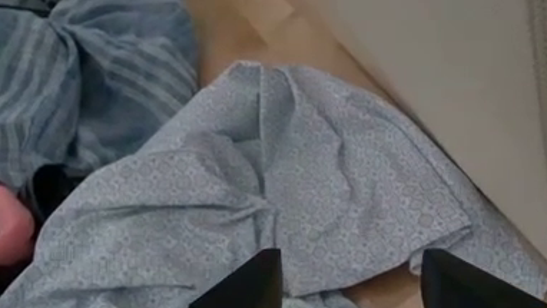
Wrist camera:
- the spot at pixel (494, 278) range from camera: 8.4 cm
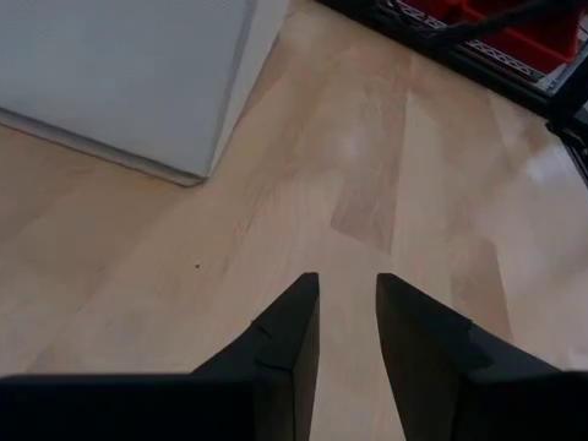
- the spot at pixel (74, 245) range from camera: 17.8 cm
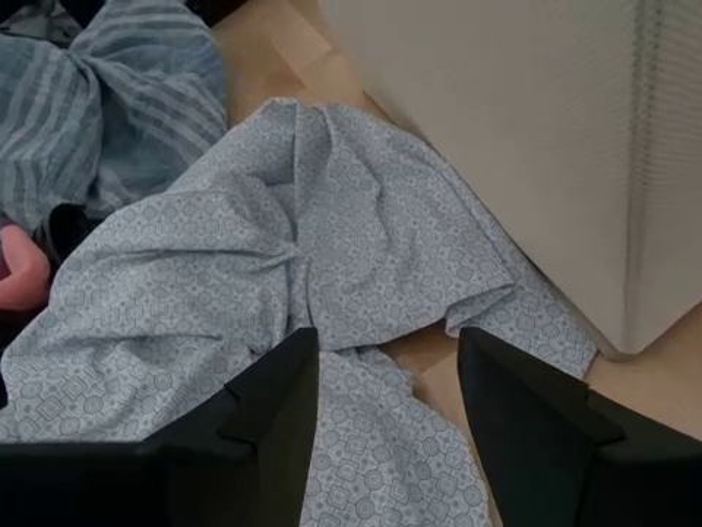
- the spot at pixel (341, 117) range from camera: 30.1 cm
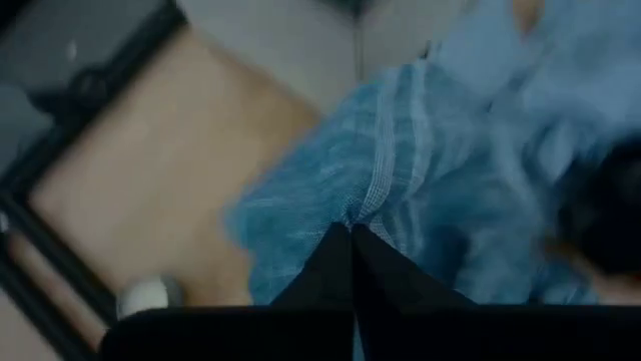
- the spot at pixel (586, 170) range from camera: 28.7 cm
